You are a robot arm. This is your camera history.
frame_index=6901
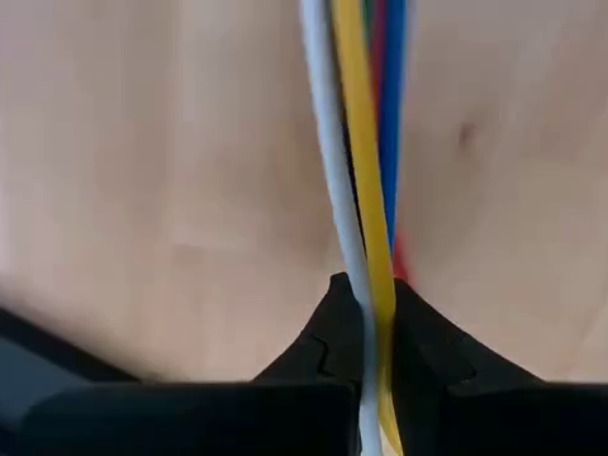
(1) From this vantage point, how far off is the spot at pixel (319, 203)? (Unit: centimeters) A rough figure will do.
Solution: 11 centimeters.
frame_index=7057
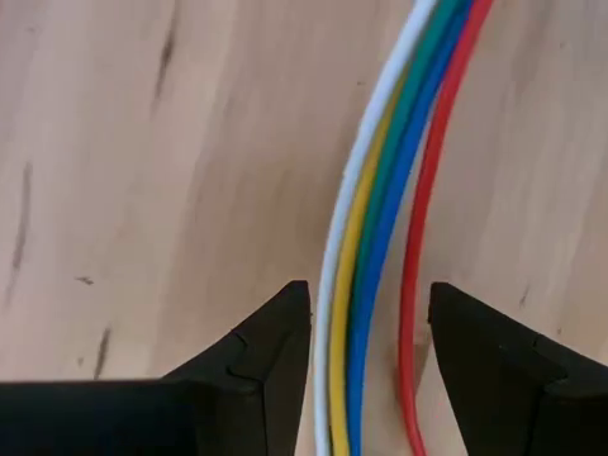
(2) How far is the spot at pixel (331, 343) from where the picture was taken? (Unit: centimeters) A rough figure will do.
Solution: 12 centimeters.
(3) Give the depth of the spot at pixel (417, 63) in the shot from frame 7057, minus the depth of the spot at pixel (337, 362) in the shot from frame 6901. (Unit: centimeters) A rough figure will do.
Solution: 5 centimeters.
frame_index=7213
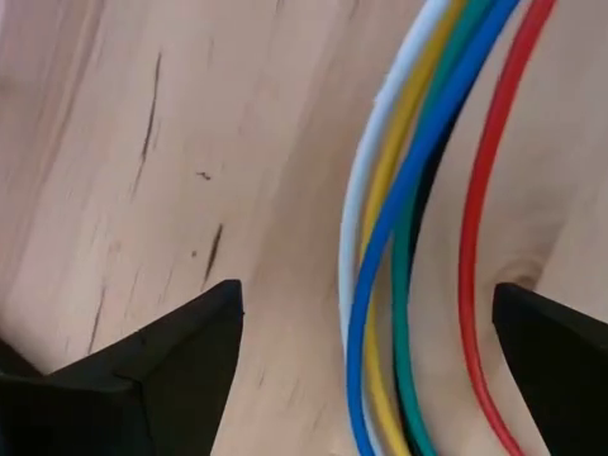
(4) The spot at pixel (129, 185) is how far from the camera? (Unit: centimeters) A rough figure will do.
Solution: 13 centimeters.
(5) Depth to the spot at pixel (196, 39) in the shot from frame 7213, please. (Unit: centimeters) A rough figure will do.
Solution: 12 centimeters.
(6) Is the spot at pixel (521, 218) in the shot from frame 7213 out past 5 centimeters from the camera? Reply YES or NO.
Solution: YES.
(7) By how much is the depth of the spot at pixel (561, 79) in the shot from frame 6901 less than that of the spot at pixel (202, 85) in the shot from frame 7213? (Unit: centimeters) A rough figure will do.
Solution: 3 centimeters.
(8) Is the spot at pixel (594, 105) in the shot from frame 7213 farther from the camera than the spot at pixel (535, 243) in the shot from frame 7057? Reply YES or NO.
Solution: NO.
